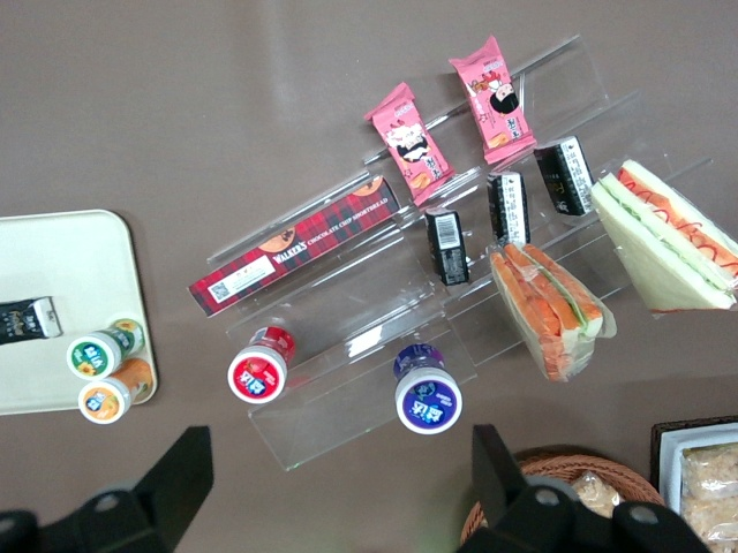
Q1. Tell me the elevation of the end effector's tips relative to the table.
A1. 428 mm

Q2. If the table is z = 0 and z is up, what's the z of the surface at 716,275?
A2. 243 mm

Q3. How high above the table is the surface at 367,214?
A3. 110 mm

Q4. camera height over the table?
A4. 569 mm

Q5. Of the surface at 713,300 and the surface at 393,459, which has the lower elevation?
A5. the surface at 393,459

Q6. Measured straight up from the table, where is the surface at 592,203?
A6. 142 mm

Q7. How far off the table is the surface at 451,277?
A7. 140 mm

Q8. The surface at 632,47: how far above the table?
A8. 0 mm

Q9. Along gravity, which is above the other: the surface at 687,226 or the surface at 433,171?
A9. the surface at 687,226

